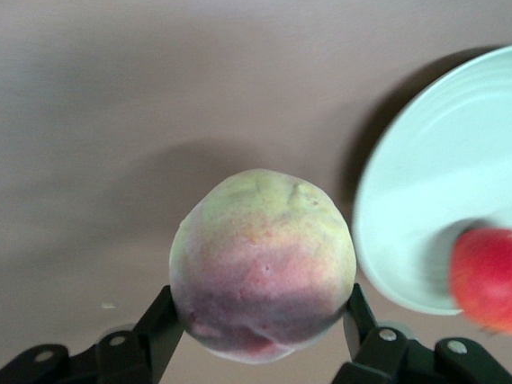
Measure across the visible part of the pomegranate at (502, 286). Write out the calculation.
Physical span ~ 7.5 cm
Opposite edges: (497, 332), (510, 229)
Span in the image = sqrt((510 - 497)**2 + (332 - 229)**2) = 104 px
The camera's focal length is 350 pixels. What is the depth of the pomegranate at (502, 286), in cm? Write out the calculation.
Depth = focal length * physical span / span in the image = 350 * 7.5 / 104 = 25.2 cm
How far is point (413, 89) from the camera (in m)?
0.23
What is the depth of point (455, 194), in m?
0.27
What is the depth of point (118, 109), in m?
0.21
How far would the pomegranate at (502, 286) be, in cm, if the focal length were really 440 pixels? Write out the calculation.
Depth = focal length * physical span / span in the image = 440 * 7.5 / 104 = 31.7 cm
